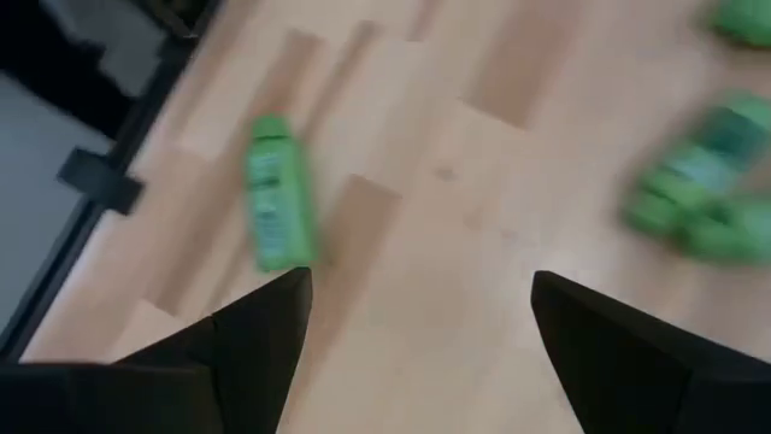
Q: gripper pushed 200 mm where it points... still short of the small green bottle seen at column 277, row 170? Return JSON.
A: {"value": false}
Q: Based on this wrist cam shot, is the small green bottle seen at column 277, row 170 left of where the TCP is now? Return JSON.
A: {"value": true}
